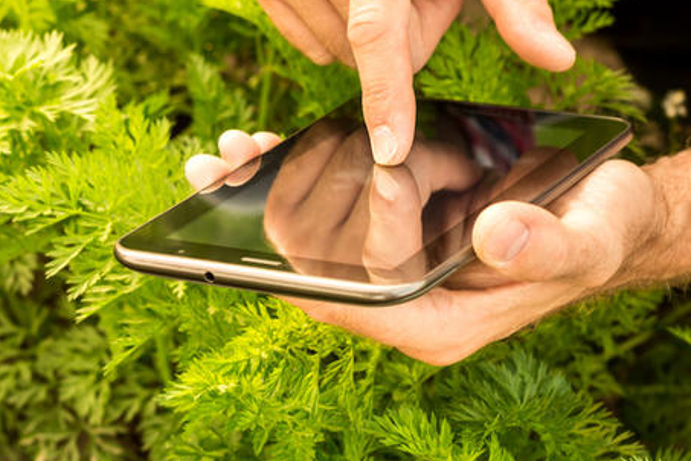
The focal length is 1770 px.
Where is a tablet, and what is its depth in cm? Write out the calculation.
Position in the image: (371, 203)
Edge pixels: (121, 263), (627, 135)
Size in the image = √((627 − 121)² + (263 − 135)²) = 522 px
Real size ≈ 20.5 cm
Distance from the camera = focal length × real size / size in the image = 1770 × 20.5 / 522 = 69.5 cm
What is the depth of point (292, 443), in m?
0.690
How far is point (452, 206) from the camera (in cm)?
69.4
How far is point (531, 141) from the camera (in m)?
0.723
